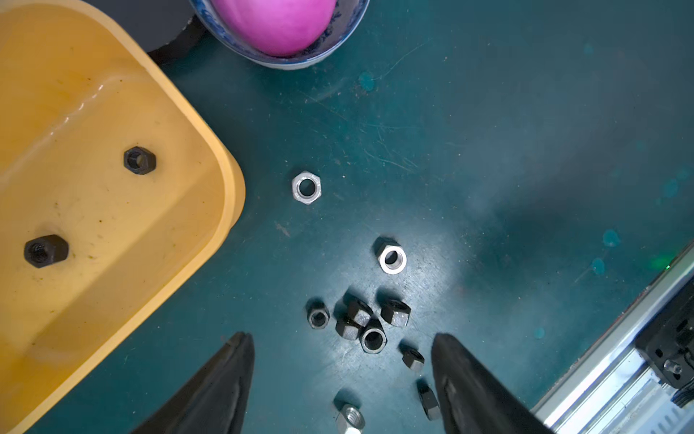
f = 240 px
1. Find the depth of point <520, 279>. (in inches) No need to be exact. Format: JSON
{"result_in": 9}
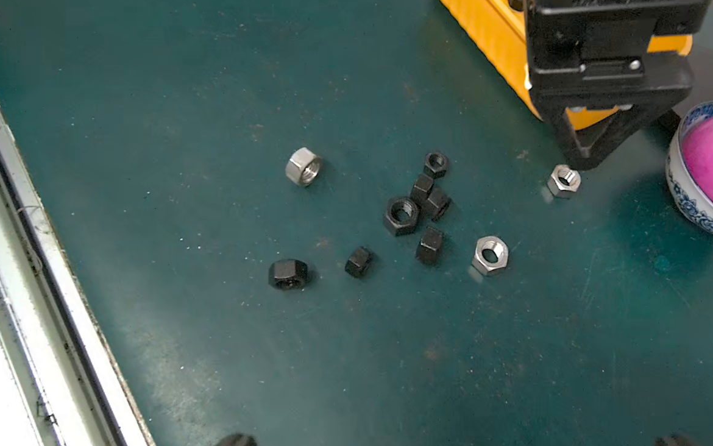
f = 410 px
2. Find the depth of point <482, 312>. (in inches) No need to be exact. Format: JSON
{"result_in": 11}
